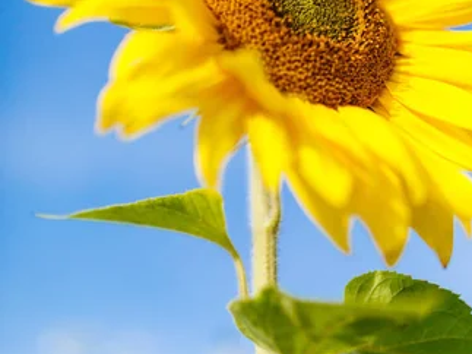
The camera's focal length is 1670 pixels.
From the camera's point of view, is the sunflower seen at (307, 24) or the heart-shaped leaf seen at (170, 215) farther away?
sunflower
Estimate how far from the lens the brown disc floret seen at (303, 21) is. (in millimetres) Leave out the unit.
646
